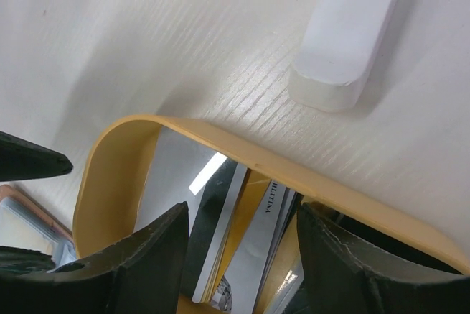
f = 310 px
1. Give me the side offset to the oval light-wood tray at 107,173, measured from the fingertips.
0.071m left
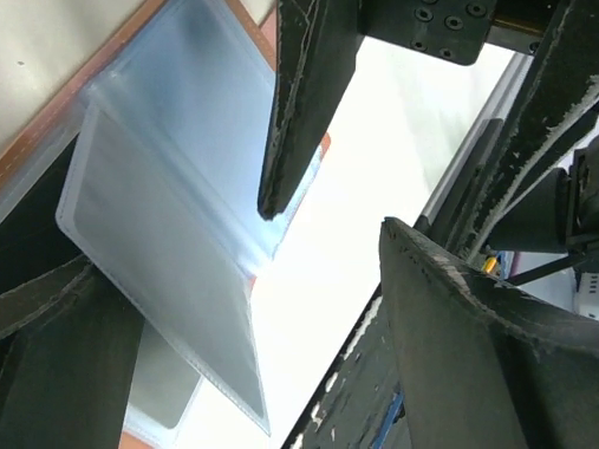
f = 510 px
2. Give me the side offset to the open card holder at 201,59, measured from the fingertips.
0.022m left
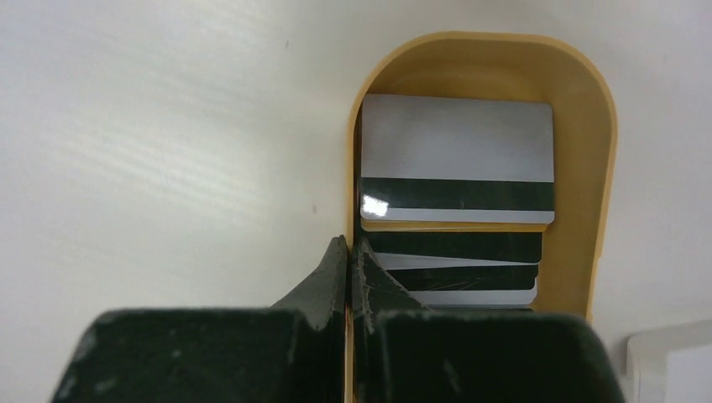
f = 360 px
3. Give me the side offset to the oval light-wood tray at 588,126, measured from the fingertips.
0.100m right
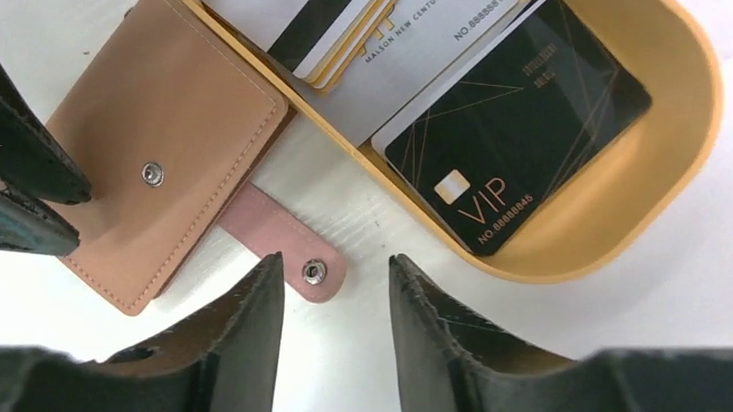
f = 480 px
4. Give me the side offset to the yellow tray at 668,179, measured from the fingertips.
0.104m right
